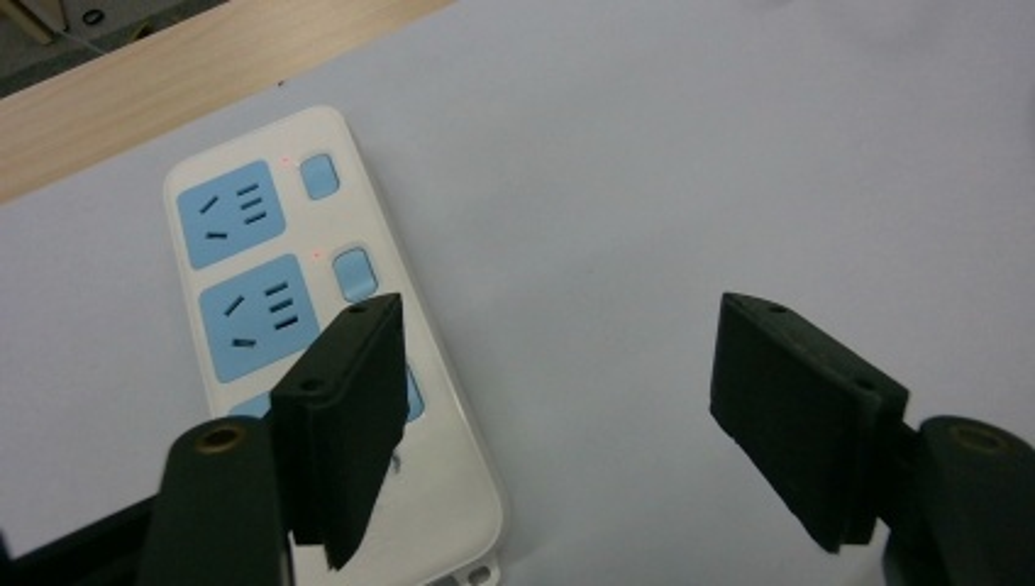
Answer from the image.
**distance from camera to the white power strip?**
17.8 cm

